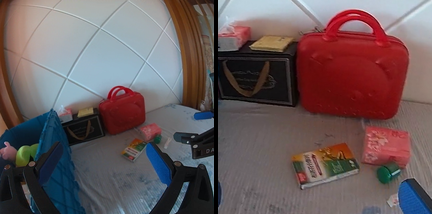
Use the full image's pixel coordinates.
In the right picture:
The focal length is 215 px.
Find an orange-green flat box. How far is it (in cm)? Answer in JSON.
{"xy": [326, 165], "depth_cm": 48.3}
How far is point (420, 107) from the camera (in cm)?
67.5
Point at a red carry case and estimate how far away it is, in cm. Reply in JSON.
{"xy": [354, 76], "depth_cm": 51.7}
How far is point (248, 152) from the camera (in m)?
0.54
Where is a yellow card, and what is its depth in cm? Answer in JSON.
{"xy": [271, 43], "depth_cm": 60.4}
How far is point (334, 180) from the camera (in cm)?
47.5
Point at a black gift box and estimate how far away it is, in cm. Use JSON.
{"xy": [257, 78], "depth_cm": 62.7}
